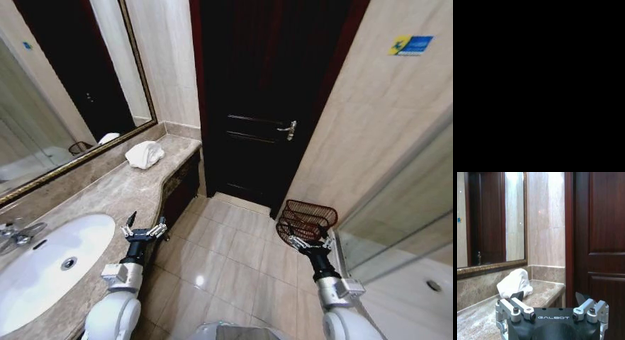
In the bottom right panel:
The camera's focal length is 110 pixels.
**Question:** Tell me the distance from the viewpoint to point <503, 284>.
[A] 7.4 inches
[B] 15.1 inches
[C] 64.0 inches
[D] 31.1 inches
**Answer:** D

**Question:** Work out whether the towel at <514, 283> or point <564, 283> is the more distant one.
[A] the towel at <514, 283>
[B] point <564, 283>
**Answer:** B

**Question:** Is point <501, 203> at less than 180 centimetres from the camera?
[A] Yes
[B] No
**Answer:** A

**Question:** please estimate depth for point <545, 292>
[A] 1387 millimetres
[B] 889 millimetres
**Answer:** B

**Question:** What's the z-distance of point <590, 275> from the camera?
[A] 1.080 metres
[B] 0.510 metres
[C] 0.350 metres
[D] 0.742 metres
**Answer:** A

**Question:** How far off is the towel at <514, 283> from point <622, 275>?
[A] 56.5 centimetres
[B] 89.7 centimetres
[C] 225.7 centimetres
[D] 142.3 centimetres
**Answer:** B

